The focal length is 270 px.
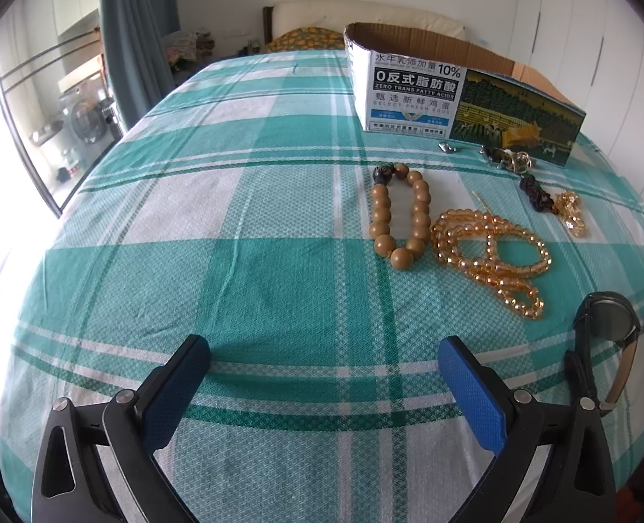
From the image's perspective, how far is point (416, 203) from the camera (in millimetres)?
156

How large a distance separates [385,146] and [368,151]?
0.019 m

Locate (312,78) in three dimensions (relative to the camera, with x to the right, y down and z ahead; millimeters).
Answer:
(-15, -285, 351)

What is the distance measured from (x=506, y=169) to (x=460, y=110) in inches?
2.85

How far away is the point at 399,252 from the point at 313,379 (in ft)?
0.240

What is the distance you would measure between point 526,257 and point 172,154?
0.306 metres

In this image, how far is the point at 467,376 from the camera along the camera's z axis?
7.9 cm

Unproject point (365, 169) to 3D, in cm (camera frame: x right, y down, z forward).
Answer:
(3.2, -6.8, 19.1)

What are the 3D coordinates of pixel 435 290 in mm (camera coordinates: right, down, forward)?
(57, 15, 129)

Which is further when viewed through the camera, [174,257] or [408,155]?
[408,155]

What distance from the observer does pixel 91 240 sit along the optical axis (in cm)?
15.3

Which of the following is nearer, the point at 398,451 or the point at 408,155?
the point at 398,451

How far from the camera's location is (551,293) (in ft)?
0.409

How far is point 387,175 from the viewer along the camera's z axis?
0.173 m

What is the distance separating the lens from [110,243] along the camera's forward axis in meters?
0.150

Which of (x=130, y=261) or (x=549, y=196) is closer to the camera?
(x=130, y=261)

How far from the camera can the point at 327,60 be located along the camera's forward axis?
0.446 m

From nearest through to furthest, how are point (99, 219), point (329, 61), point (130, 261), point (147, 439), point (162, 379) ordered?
point (147, 439) → point (162, 379) → point (130, 261) → point (99, 219) → point (329, 61)

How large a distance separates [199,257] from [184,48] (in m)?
2.299

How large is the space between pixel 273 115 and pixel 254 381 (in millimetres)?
258

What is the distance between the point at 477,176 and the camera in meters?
0.194

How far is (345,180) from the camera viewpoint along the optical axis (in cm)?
18.2

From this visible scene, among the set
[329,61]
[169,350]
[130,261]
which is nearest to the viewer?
[169,350]
